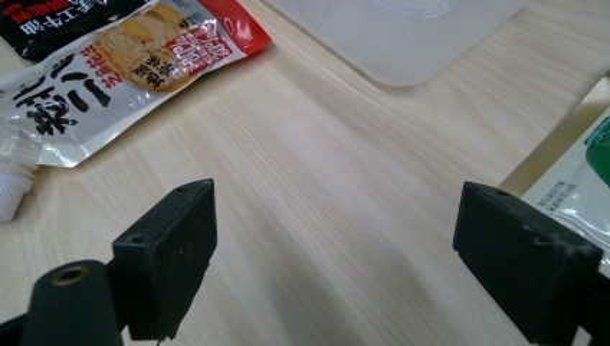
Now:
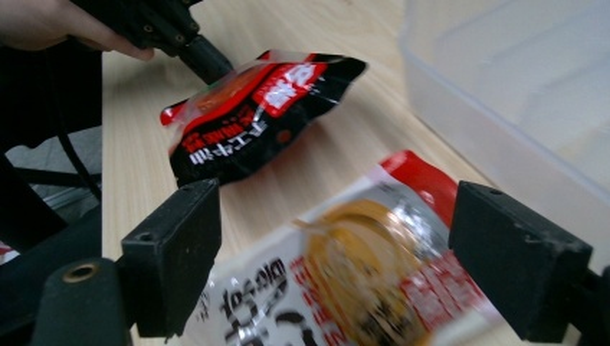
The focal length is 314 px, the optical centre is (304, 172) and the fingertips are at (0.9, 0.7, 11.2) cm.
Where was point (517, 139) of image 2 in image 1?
out of view
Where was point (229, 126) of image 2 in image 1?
out of view
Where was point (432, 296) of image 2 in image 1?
[190, 49]
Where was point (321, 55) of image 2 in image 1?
out of view
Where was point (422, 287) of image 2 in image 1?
[183, 44]
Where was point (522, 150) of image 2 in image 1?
out of view
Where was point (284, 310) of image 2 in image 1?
[69, 73]
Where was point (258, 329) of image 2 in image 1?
[44, 87]
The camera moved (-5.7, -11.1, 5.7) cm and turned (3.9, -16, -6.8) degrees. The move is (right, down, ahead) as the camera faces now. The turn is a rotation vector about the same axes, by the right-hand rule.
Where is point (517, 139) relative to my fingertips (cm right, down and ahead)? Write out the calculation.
Same point in image 1: out of view, so can't triangulate
Depth by eye: about 12.4 cm
Right of the camera = (x - centre x) * depth / focal length = (517 - 304) * 12.4 / 314 = 8.4 cm
Down from the camera = (y - centre y) * depth / focal length = (139 - 172) * 12.4 / 314 = -1.3 cm
Offset = (right, down, depth) - fingertips = (8.4, -1.3, 12.4) - (0.9, 0.7, 11.2) = (7.5, -2.0, 1.2) cm
Between the fingers? no
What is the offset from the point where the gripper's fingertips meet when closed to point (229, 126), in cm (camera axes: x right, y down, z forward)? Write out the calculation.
Same point in image 1: out of view, so can't triangulate
Depth by eye: about 17.8 cm
Right of the camera = (x - centre x) * depth / focal length = (229 - 304) * 17.8 / 314 = -4.3 cm
Down from the camera = (y - centre y) * depth / focal length = (126 - 172) * 17.8 / 314 = -2.6 cm
Offset = (right, down, depth) - fingertips = (-4.3, -2.6, 17.8) - (0.9, 0.7, 11.2) = (-5.2, -3.3, 6.6) cm
Between the fingers? no
